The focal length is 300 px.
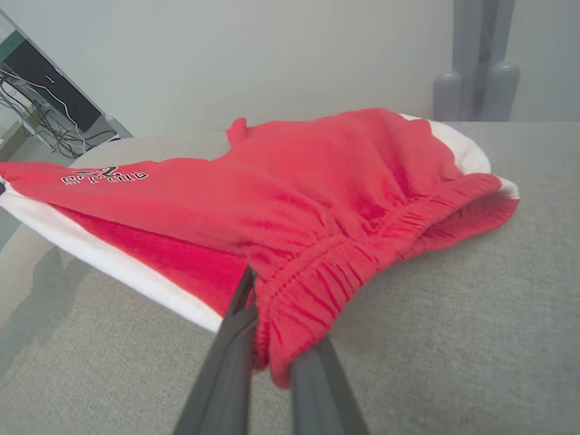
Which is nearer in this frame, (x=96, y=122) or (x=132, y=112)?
(x=132, y=112)

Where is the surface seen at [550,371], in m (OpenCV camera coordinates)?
(0.120, 0.071, 0.134)

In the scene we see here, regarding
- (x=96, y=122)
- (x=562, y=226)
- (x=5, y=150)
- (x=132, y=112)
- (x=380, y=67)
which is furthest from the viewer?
(x=5, y=150)

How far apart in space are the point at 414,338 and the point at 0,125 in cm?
254.2

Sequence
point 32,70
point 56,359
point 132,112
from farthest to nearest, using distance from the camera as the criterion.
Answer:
1. point 32,70
2. point 132,112
3. point 56,359

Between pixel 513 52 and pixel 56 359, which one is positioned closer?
pixel 56 359

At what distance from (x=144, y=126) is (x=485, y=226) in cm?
96.3

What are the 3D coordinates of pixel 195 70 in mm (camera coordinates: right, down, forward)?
(-202, -312, 639)

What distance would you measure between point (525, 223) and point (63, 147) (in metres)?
1.81

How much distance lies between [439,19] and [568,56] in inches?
6.47

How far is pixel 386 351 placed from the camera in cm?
16.1

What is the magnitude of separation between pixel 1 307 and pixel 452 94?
705 mm

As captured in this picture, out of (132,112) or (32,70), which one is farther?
(32,70)

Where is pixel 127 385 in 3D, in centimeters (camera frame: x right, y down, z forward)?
(-12.2, 12.6, 20.3)

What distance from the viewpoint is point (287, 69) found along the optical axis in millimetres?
556

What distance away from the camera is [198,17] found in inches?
21.03

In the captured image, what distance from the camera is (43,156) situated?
5.165ft

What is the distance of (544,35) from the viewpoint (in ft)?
1.26

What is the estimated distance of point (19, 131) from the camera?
177.1 cm

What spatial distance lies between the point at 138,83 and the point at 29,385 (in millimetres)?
722

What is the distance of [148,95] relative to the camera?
77.1cm

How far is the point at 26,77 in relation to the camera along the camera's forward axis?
1.17m

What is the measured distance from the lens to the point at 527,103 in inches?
17.80
